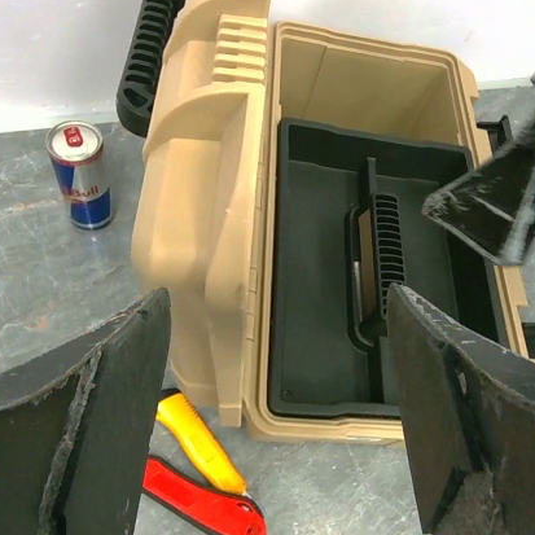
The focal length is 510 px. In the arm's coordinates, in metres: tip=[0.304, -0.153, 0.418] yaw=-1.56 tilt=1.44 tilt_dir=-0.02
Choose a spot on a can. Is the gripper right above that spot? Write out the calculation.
Can: pixel (74, 143)
Spot straight below the gripper: (201, 478)
Error right in the picture ≈ -0.153 m
Error up in the picture ≈ 0.278 m
Picture right, in the arm's axes = (cos(yaw), sin(yaw)) = (cos(-1.56), sin(-1.56)) = (0.011, -1.000)
Picture up, in the arm's axes = (-sin(yaw), cos(yaw)) = (1.000, 0.011)
Move = error right × picture right + error up × picture up = -0.153 × (0.011, -1.000) + 0.278 × (1.000, 0.011) = (0.276, 0.156) m
New position = tip + move = (0.304, -0.153) + (0.276, 0.156) = (0.580, 0.003) m
Distance to move = √(0.276² + 0.156²) = 0.317 m
Lined up (within 0.02 m)? 0.317 ≥ 0.02, so no
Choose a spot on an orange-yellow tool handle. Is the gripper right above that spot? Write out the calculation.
Orange-yellow tool handle: pixel (178, 415)
Spot straight below the gripper: (201, 478)
Error right in the picture ≈ -0.027 m
Error up in the picture ≈ 0.054 m
Picture right, in the arm's axes = (cos(yaw), sin(yaw)) = (cos(-1.56), sin(-1.56)) = (0.011, -1.000)
Picture up, in the arm's axes = (-sin(yaw), cos(yaw)) = (1.000, 0.011)
Move = error right × picture right + error up × picture up = -0.027 × (0.011, -1.000) + 0.054 × (1.000, 0.011) = (0.054, 0.028) m
New position = tip + move = (0.304, -0.153) + (0.054, 0.028) = (0.358, -0.125) m
Distance to move = √(0.054² + 0.028²) = 0.061 m
Lined up (within 0.02 m)? 0.061 ≥ 0.02, so no
